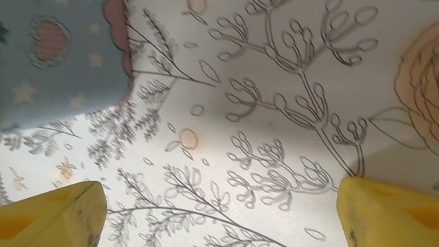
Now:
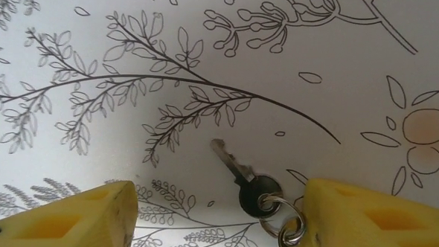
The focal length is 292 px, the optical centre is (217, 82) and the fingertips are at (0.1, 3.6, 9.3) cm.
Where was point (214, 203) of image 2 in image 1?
out of view
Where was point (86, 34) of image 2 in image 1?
[152, 177]
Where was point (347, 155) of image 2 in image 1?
out of view
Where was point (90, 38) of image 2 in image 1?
[154, 180]
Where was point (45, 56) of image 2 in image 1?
[129, 188]
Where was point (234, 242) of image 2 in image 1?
out of view
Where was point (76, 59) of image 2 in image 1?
[147, 192]
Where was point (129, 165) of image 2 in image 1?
out of view
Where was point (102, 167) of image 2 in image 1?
out of view
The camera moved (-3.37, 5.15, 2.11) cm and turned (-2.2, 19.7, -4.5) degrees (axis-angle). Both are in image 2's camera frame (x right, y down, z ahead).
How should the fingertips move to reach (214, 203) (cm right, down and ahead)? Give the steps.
In image 1: out of view, so can't triangulate
Depth by eye: about 9.8 cm
Right of the camera = (x - centre x) * depth / focal length = (214 - 217) * 9.8 / 292 = -0.1 cm
Down from the camera = (y - centre y) * depth / focal length = (203 - 82) * 9.8 / 292 = 4.1 cm
Offset = (right, down, depth) - fingertips = (-0.1, 4.1, 9.8) - (0.1, 3.6, 9.3) = (-0.2, 0.5, 0.5) cm
Between the fingers? yes
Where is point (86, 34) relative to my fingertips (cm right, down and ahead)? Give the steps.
In image 1: (152, 177)
Lens distortion: small
Corrected for the turn = (152, 177) rotated by (2.2, -19.7, 4.5) degrees = (26, 168)
Disparity in y = 168 - 34 = 134 px
Pixels from centre = 168 - 82 = 86 px
Depth = (focal length * move down - pixels from centre * move ahead) / disparity = (292 * 5.15 - 86 * 2.11) / 134 = (1503.8 - 181.46) / 134 = 1322.34 / 134 = 9.9 cm
Right of the camera = (x - centre x) * depth / focal length = (86 - 217) * 9.9 / 292 = -4.4 cm
Down from the camera = (y - centre y) * depth / focal length = (34 - 82) * 9.9 / 292 = -1.6 cm
Offset = (right, down, depth) - fingertips = (-4.4, -1.6, 9.9) - (0.1, 3.6, 9.3) = (-4.5, -5.2, 0.6) cm
Between the fingers? no
